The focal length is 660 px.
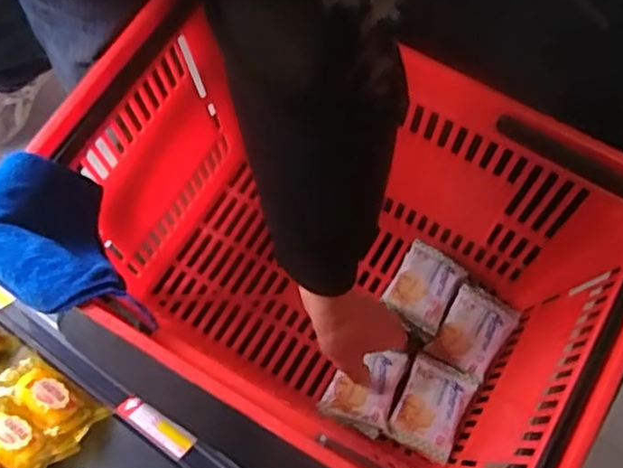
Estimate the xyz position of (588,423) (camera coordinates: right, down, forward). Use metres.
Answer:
(0.192, 0.131, 0.454)

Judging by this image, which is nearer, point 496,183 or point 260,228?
point 496,183

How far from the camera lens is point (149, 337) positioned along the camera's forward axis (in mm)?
485

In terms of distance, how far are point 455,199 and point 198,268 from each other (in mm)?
293

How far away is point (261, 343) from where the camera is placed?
71.3 cm

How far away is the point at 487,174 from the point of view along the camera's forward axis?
1.991 ft

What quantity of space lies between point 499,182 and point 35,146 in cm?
40.2

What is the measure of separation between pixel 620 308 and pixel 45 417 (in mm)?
572

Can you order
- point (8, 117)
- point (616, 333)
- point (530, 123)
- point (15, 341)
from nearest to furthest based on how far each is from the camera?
point (616, 333) → point (530, 123) → point (15, 341) → point (8, 117)

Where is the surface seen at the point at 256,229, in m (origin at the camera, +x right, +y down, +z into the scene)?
(-0.063, -0.005, 0.763)

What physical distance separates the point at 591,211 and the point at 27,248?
0.457 metres

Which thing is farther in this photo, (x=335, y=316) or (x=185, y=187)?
(x=185, y=187)

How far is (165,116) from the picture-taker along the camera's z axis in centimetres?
66.2

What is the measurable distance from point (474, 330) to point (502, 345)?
0.032 m

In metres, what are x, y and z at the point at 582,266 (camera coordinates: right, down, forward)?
(0.255, 0.031, 0.620)

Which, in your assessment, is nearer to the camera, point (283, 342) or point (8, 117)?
point (283, 342)

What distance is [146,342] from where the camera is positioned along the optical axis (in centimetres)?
48.1

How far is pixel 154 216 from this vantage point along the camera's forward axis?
2.313ft

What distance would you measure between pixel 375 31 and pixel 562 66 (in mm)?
380

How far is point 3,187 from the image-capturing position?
511mm

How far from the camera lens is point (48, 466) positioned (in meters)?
0.703

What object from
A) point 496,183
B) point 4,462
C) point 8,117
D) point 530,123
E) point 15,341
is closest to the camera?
point 530,123

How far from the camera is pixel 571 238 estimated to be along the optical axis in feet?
1.994
